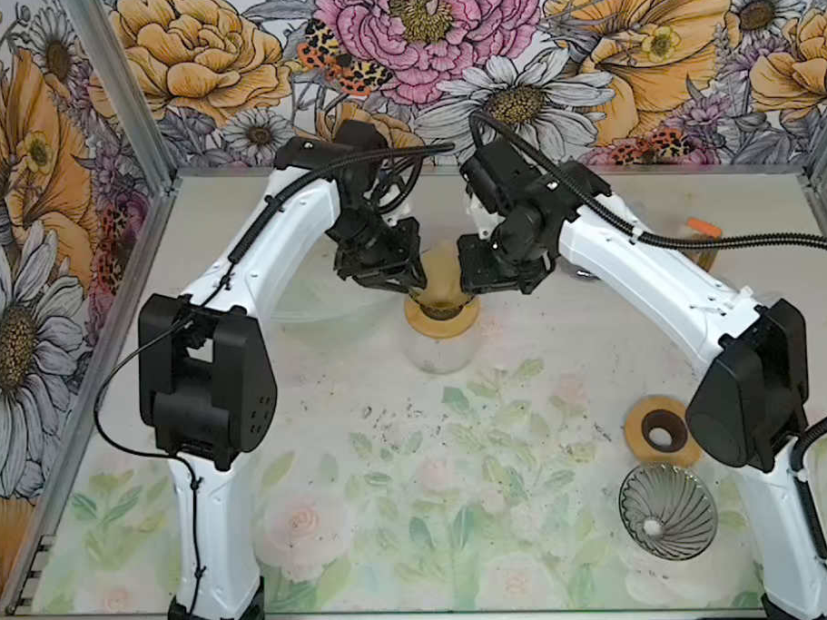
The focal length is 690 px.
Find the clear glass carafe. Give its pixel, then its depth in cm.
(438, 356), 100.5 cm
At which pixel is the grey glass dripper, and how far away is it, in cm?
(667, 507), 82.9 cm
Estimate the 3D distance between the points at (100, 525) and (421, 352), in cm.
45.6
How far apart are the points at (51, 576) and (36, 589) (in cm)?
1.8
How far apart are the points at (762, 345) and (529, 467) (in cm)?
39.7
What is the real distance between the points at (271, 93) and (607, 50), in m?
0.56
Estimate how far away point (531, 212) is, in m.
0.65
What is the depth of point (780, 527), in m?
0.61
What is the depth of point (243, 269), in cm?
56.9
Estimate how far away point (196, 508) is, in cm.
58.7
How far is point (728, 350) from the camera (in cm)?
53.7
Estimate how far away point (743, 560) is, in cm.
82.8
